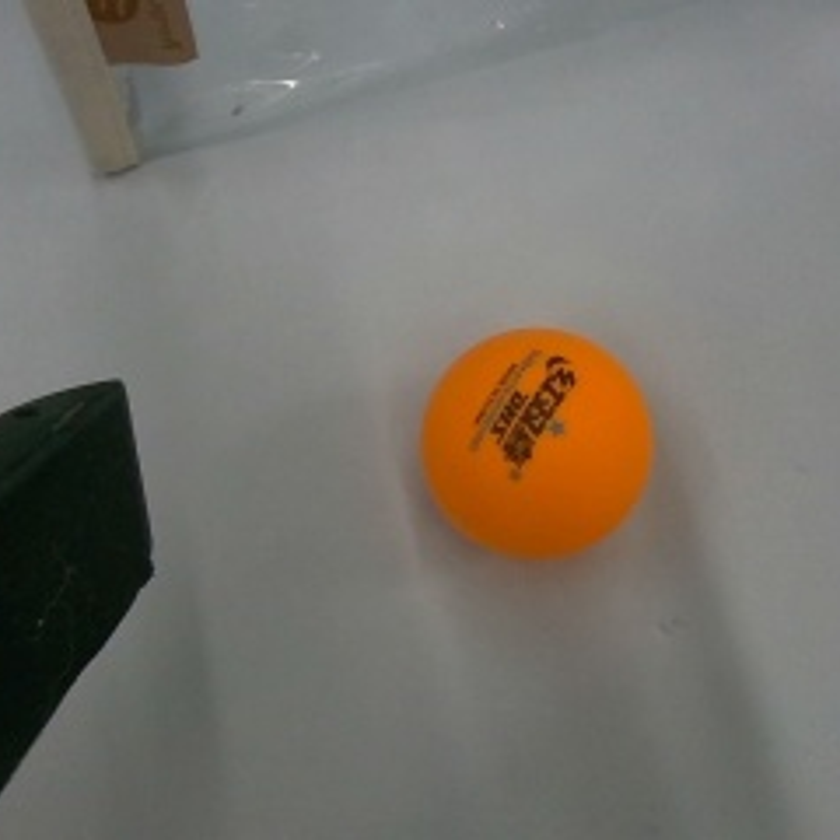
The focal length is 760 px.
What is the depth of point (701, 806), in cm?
13.5
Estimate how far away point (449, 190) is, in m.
0.172
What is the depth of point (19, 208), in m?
0.173
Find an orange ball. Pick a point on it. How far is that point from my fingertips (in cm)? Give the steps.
Where the fingertips would meet: pixel (524, 464), depth ≈ 11.2 cm
Orange ball: pixel (533, 442), depth ≈ 11.5 cm
Ahead = object depth - fingertip depth = 11.5 - 11.2 = 0.3 cm
Right of the fingertips ≈ 0.2 cm
Down from the fingertips ≈ -0.3 cm
Straight-line distance = sqrt(ahead^2 + right^2 + down^2) = sqrt(0.3^2 + 0.2^2 + (-0.3)^2) = 0.5 cm
